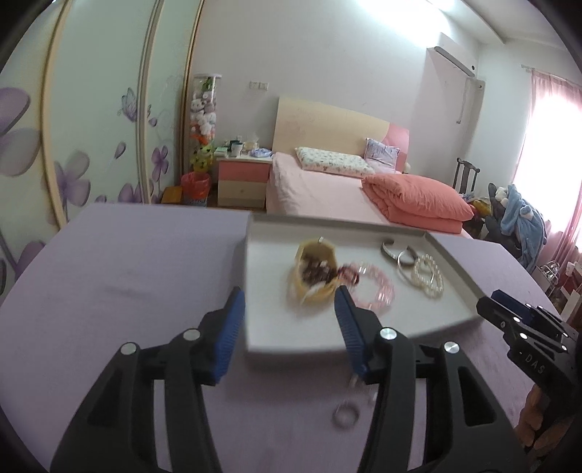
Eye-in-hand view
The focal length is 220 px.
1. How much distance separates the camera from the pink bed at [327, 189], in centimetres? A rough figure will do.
144
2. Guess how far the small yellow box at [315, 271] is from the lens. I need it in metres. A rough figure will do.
0.25
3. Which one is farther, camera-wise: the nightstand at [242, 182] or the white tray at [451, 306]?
nightstand
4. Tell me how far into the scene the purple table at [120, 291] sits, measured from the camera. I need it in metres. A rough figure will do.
0.19
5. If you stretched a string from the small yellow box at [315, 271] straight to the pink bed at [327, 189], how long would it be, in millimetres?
1258
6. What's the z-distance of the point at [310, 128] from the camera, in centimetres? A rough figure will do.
193
